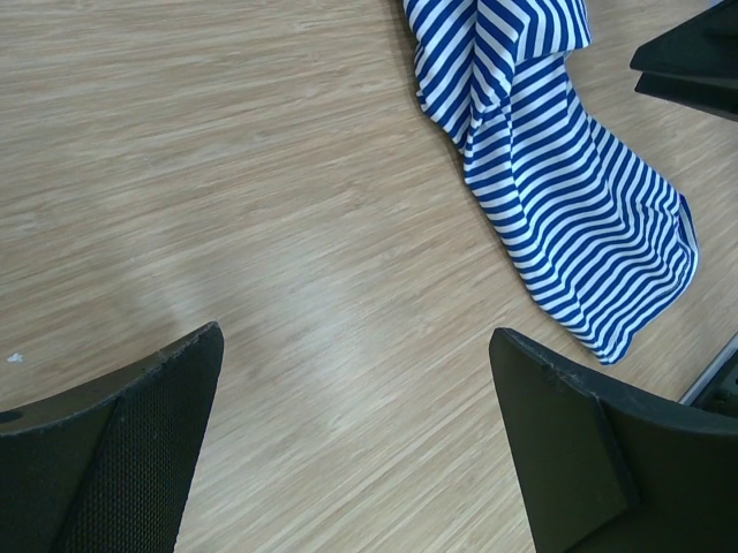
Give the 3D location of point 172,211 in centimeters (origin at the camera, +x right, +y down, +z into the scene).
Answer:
(-9.1, -3.1, 20.7)

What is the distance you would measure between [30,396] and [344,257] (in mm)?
152

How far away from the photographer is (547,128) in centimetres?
29.1

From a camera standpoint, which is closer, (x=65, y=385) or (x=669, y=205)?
(x=65, y=385)

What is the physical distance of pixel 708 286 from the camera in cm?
45.6

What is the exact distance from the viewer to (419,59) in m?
0.271

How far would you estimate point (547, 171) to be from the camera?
0.306m

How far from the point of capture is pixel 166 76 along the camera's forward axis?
0.689ft

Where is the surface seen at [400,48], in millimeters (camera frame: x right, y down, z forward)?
(19, -144, 281)

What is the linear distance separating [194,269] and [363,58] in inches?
6.24

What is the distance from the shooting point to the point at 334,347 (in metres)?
0.243

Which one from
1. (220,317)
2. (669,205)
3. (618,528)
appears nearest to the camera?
(618,528)

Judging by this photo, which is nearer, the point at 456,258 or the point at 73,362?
the point at 73,362

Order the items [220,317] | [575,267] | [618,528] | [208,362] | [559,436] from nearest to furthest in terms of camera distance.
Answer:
[618,528] < [559,436] < [208,362] < [220,317] < [575,267]

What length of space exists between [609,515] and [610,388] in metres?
0.024

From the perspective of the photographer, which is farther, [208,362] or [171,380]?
[208,362]

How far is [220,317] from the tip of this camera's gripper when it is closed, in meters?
0.094

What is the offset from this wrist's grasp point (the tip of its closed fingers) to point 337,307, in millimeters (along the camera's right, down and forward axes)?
(-14, -3, 96)

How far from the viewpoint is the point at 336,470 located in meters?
0.239

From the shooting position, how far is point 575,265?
33.1cm

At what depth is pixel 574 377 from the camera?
97 millimetres

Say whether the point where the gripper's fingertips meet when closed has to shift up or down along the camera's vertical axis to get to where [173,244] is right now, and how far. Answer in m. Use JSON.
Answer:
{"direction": "up", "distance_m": 0.034}

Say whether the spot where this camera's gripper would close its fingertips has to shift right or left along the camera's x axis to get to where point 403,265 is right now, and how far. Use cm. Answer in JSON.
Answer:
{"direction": "right", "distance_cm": 2.3}

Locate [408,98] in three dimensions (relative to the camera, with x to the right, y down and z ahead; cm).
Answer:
(2.4, -11.3, 28.1)

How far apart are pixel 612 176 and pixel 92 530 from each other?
0.377 meters

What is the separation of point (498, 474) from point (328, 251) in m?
0.186

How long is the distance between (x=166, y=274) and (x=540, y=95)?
9.57 inches
